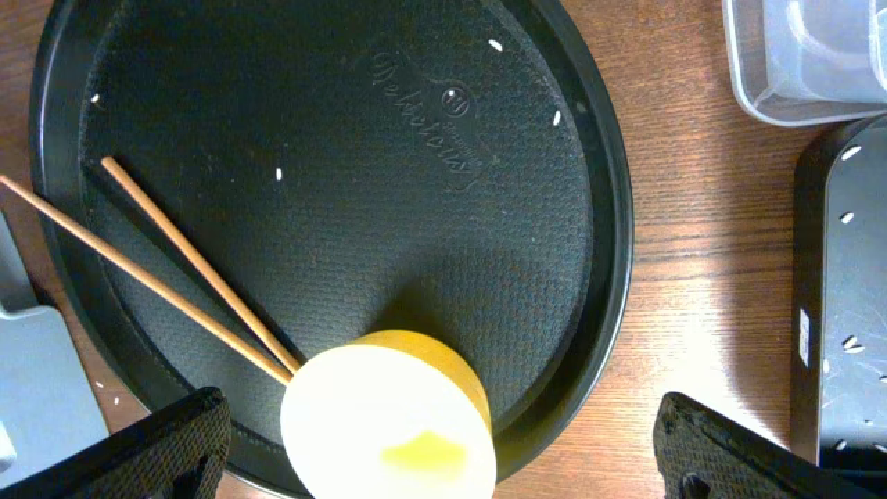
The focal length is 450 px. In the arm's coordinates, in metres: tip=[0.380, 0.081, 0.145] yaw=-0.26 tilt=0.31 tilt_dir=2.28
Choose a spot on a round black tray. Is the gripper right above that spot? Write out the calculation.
Round black tray: pixel (367, 143)
Spot straight below the gripper: (515, 246)
Offset right in the image ≈ -0.080 m
Offset up in the image ≈ 0.052 m
Image right, in the arm's axes = (cos(yaw), sin(yaw)) = (cos(-0.26), sin(-0.26)) = (0.966, -0.257)
Image up, in the arm's axes = (-sin(yaw), cos(yaw)) = (0.257, 0.966)
Move = offset right * image right + offset up * image up = -0.080 * (0.966, -0.257) + 0.052 * (0.257, 0.966) = (-0.064, 0.071) m
Goal = tip + move = (0.380, 0.081) + (-0.064, 0.071) = (0.316, 0.152) m
Distance to move = sqrt((-0.064)^2 + 0.071^2) = 0.096 m
Lined up (within 0.02 m)? 0.096 >= 0.02, so no
